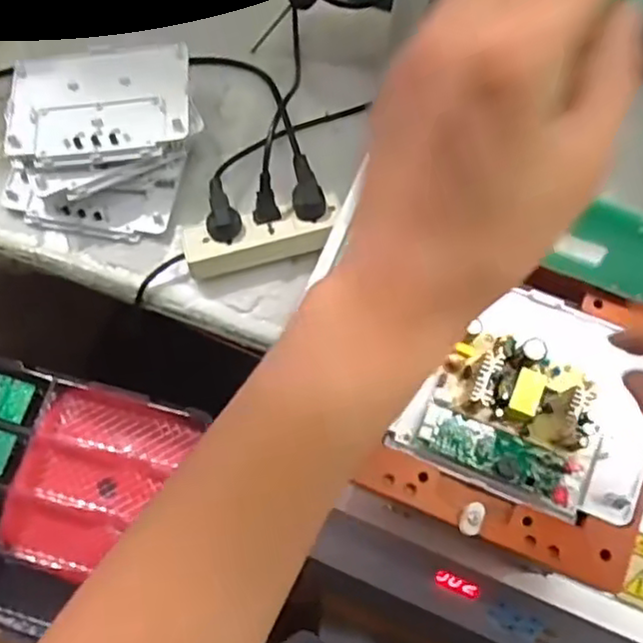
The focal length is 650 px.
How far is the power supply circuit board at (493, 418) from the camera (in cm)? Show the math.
Edge pixels: (390, 429), (578, 516)
True size ~ 13.4 cm
Apparent size = sqrt((578 - 390)**2 + (516 - 429)**2) = 207 px
Depth = focal length * true size / apparent size = 650 * 13.4 / 207 = 42.1 cm
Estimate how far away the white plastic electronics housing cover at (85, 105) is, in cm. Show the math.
Edge pixels: (5, 119), (189, 97)
True size ~ 19.1 cm
Apparent size = sqrt((189 - 5)**2 + (119 - 97)**2) = 185 px
Depth = focal length * true size / apparent size = 650 * 19.1 / 185 = 67.1 cm
